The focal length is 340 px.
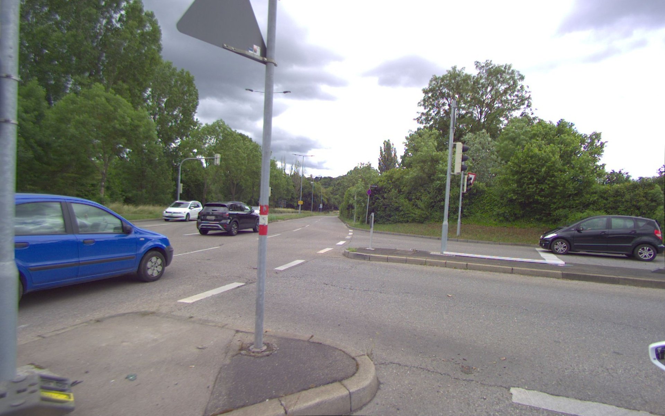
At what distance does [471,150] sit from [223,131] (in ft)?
98.1

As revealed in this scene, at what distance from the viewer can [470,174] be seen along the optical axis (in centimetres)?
1907

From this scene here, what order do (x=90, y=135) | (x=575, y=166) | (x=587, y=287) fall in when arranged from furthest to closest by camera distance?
(x=90, y=135) → (x=575, y=166) → (x=587, y=287)

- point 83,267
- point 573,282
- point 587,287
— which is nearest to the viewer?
point 83,267

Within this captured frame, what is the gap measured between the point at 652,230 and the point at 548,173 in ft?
22.3

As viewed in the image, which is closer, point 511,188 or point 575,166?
point 575,166

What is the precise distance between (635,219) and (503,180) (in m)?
7.24

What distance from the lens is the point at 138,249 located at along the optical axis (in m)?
6.22

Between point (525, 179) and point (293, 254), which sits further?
point (525, 179)

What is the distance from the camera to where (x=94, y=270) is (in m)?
5.38

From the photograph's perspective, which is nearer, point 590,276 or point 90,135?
point 590,276

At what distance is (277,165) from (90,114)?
54.9 metres

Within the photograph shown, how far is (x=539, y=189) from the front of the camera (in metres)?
19.1

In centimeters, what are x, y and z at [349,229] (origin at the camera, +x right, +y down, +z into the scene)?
(99, 122, 2281)

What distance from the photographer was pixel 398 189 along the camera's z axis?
24.3 m

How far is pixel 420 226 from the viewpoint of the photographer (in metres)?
20.8

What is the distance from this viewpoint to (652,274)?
7315mm

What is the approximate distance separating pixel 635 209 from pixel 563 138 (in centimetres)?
461

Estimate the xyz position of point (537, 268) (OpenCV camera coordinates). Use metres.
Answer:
(4.68, 1.29, 7.89)

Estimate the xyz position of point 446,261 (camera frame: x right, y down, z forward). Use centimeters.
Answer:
(282, 124, 863)

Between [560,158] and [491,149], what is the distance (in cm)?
396

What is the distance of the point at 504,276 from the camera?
751 centimetres

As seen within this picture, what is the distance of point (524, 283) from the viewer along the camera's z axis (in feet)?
22.8
